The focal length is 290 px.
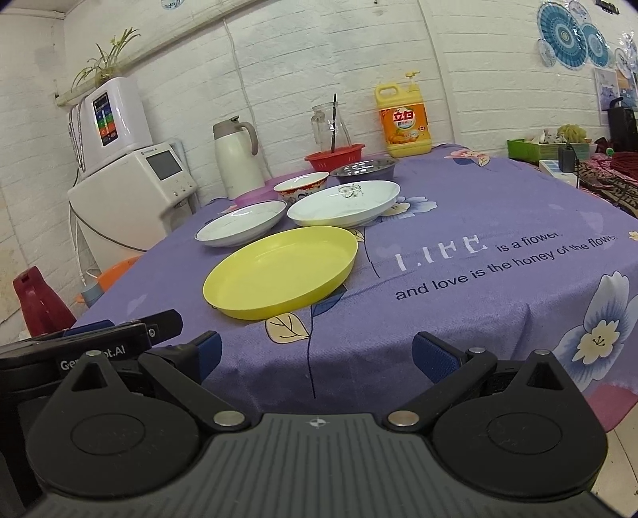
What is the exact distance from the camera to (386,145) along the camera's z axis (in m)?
0.94

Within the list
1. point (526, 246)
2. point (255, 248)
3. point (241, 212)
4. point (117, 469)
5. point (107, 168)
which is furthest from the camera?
point (107, 168)

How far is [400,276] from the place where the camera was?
269 millimetres

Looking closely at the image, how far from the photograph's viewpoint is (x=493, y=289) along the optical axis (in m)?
0.21

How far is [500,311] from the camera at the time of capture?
0.620 ft

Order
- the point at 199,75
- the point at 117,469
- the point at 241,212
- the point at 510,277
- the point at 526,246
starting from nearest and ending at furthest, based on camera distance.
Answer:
the point at 117,469 < the point at 510,277 < the point at 526,246 < the point at 241,212 < the point at 199,75

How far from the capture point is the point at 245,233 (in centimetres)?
44.2

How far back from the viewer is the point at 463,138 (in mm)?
898

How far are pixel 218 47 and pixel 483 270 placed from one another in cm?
105.5

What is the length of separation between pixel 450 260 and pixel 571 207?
22.5 centimetres

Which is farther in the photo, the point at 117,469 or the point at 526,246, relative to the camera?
the point at 526,246

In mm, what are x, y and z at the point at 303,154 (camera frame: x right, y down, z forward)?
(-53, -354, 965)

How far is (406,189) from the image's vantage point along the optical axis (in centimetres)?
52.1

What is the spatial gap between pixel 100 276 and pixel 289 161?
0.76 meters

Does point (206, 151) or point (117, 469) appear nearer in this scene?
point (117, 469)

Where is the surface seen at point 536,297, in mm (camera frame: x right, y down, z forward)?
(169, 30, 186)

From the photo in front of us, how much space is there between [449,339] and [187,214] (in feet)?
3.38

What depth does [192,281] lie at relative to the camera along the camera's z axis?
0.39m

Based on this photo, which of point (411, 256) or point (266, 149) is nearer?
point (411, 256)

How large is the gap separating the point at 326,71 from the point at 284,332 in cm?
90.6

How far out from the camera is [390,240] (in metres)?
0.34

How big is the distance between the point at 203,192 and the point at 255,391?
3.189 feet

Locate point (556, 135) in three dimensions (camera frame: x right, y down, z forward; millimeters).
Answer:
(815, -425, 709)
